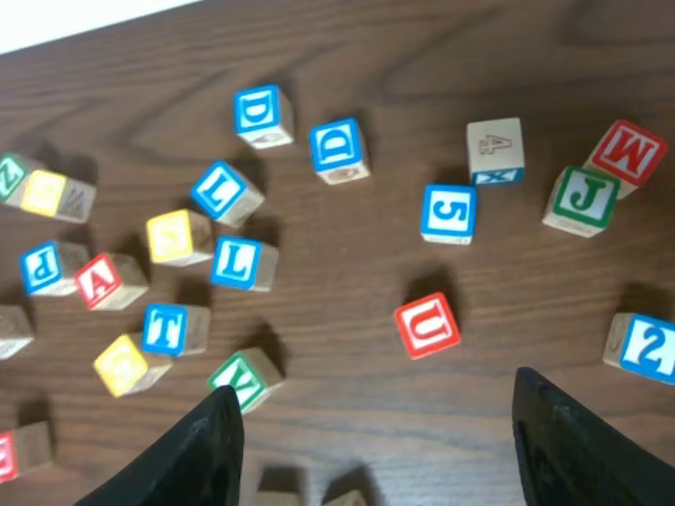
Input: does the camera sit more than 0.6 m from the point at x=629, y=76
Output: no
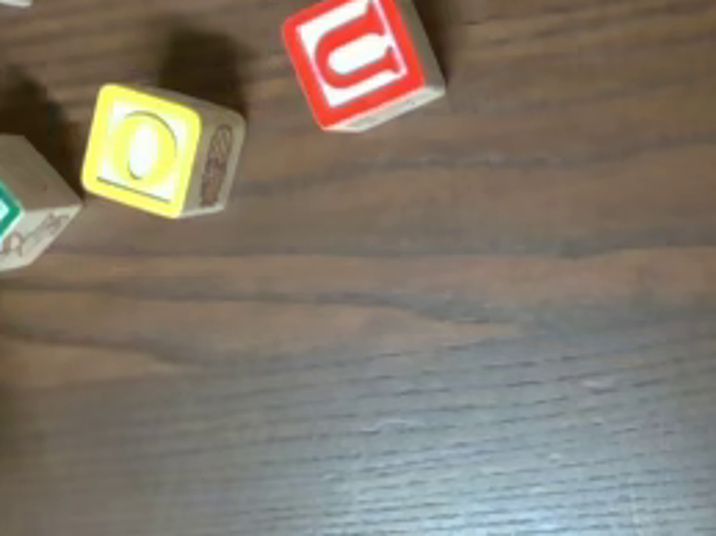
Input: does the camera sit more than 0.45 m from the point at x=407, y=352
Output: no
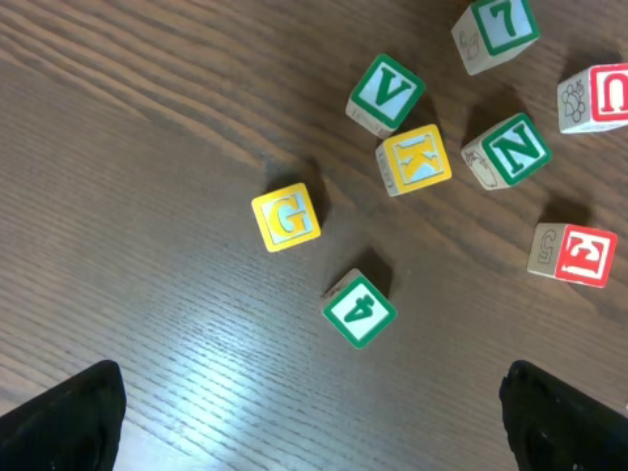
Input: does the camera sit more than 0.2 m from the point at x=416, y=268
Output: yes
